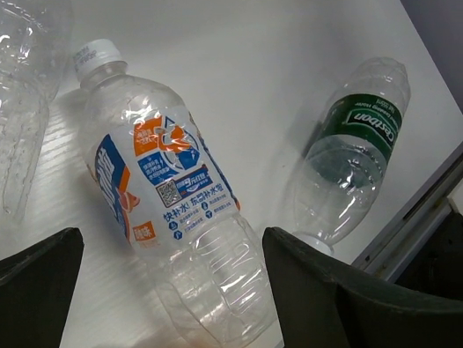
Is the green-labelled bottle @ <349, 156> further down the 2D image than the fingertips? no
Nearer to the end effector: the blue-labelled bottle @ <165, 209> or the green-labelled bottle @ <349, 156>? the blue-labelled bottle
